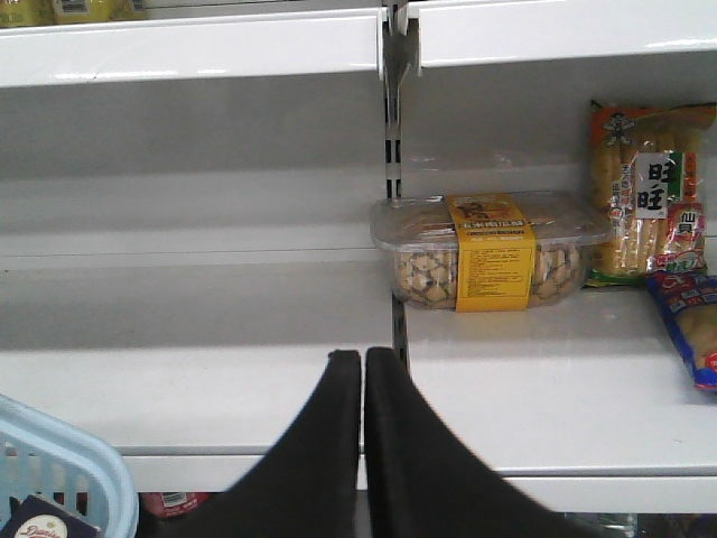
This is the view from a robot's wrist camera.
The point at column 550, row 34 or the point at column 226, row 408: which one is farther away from the camera?
the point at column 226, row 408
Quick one: the point at column 440, row 246 or the point at column 613, row 30, which is farther out from the camera?
the point at column 440, row 246
How far does the point at column 7, row 348 lie from the point of view of this shot? A rough figure will do.
approximately 573 mm
Give the depth of the point at column 655, row 343 relative to the camera. A rough figure will do.
approximately 509 mm
From where this photo was taken, how far away is the point at column 220, row 519? A rough figure will do.
approximately 61 mm
how far is it the point at column 655, row 343 to the point at column 550, row 34
A rough figure will do.
approximately 357 mm
Judging from the image, how far is the point at column 226, row 408 from the point at column 440, row 246? A rough figure will do.
approximately 244 mm
